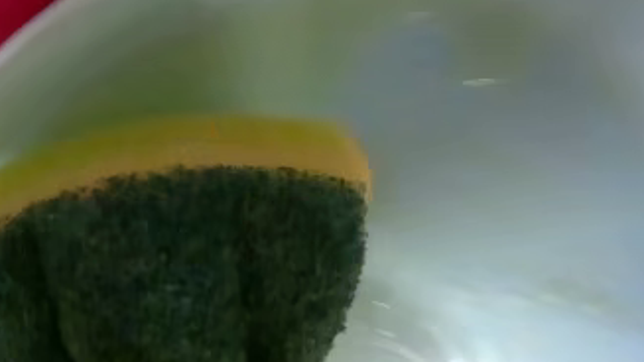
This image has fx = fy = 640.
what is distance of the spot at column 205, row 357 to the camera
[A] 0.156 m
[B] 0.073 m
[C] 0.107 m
B
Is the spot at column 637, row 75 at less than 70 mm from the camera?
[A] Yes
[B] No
B
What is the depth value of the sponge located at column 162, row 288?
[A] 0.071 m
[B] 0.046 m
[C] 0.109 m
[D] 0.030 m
A
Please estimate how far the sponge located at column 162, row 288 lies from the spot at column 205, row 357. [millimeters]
10 mm
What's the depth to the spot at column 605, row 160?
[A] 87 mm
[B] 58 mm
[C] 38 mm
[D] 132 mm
D
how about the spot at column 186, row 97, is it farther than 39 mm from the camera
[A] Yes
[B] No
A
